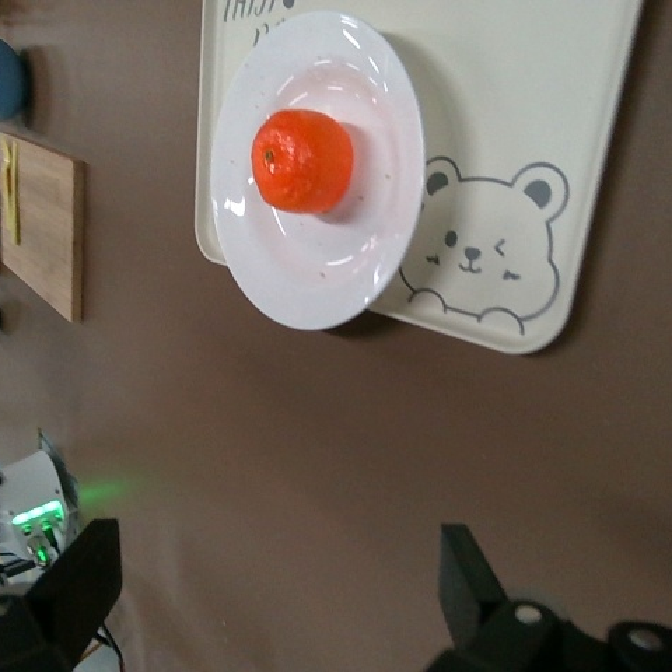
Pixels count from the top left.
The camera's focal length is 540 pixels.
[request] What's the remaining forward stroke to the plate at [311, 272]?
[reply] The plate at [311, 272] is 29.5 cm ahead.
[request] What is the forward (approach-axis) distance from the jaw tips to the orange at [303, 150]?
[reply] 22.1 cm ahead.
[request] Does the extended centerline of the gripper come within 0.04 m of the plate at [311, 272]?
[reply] nope
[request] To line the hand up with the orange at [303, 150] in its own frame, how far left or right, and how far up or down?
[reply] Move the gripper 0.2 cm to the right and 16.2 cm up.
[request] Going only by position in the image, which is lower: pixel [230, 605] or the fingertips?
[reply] Pixel [230, 605] is lower in the image.
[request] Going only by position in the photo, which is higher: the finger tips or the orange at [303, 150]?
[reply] In the photo, the orange at [303, 150] appears higher than the finger tips.
